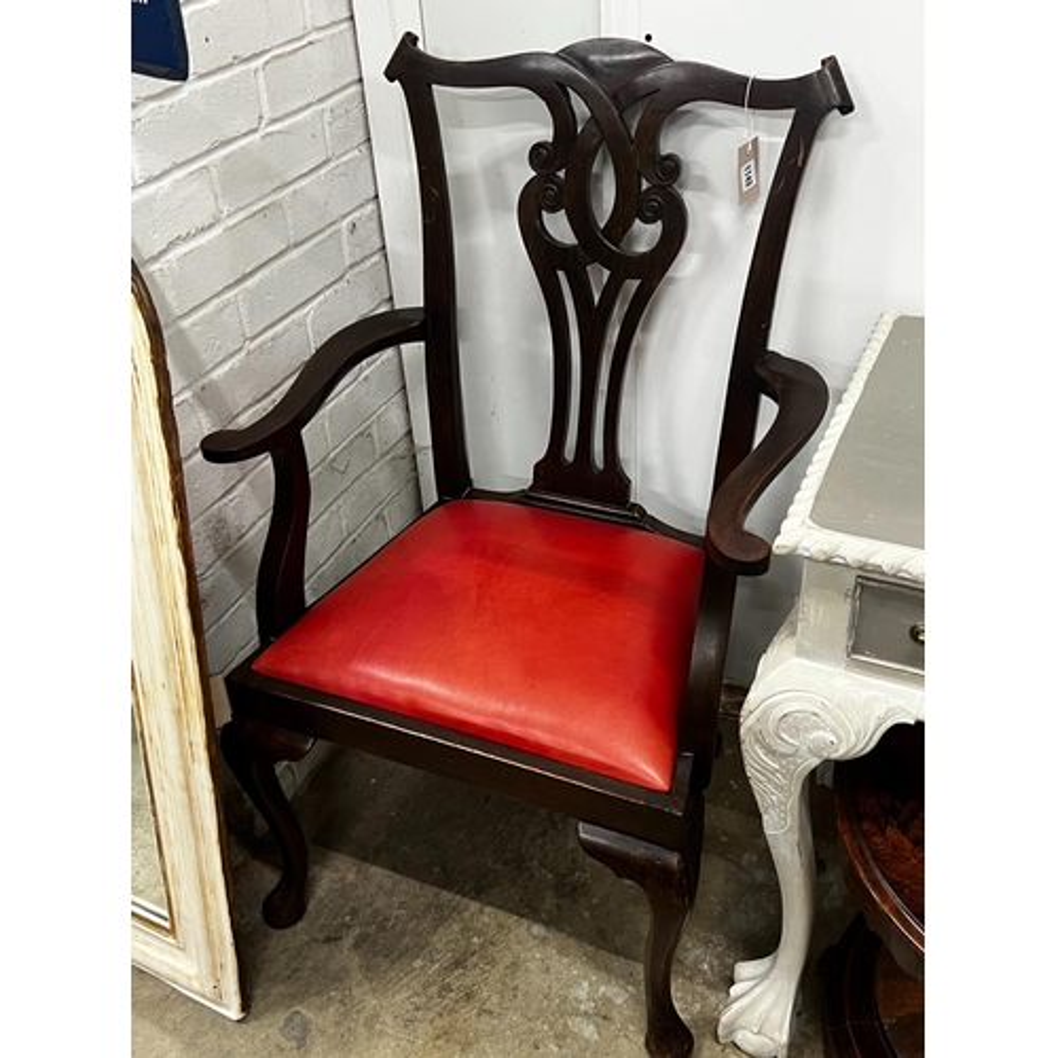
point-to-point distance the red upholstered seat cushion at (517, 635)–the pierced carved splat at (602, 246) (m) ... 0.48
depth at the curved chair arm support at (295, 462) (m) ... 1.88
